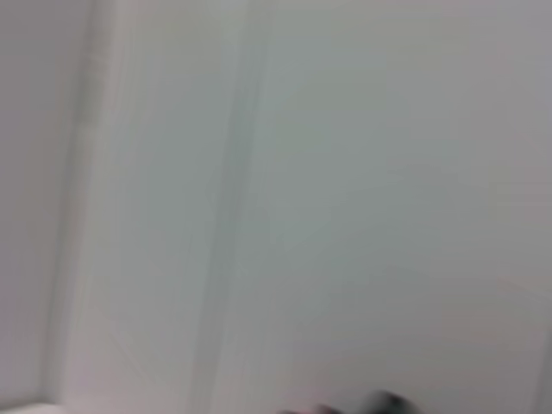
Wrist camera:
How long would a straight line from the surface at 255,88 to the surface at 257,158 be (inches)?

2.9

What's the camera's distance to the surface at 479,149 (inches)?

15.4

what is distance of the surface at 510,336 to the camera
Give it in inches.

14.3

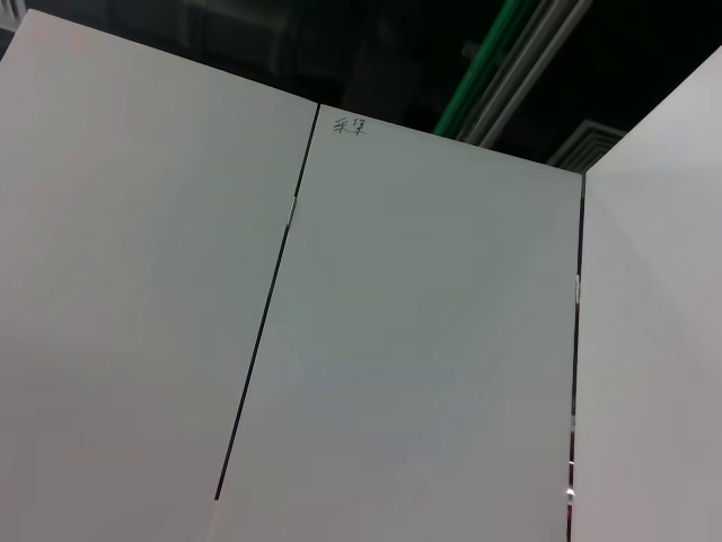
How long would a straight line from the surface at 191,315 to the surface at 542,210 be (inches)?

19.6

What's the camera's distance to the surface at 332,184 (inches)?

34.3

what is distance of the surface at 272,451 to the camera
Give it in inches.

28.3

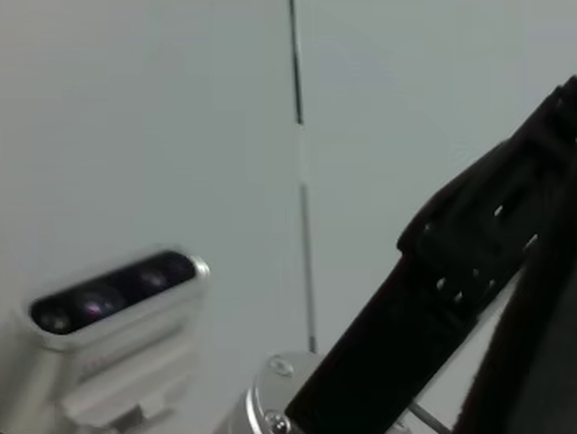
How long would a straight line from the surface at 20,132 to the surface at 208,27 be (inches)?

5.4

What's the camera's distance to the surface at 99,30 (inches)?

25.5

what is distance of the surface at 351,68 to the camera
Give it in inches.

26.0

